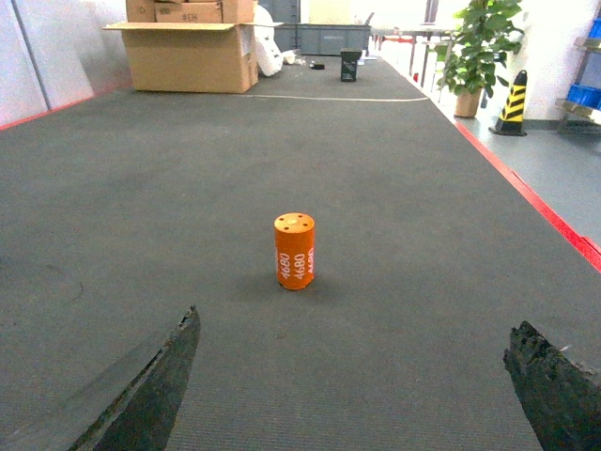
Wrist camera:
[INFO] physical length of the orange cap seen at (296, 250): 9.1 cm
[INFO] object width the orange cap seen at (296, 250): 4.3 cm
[INFO] the orange cap seen at (296, 250) depth: 41.5 cm
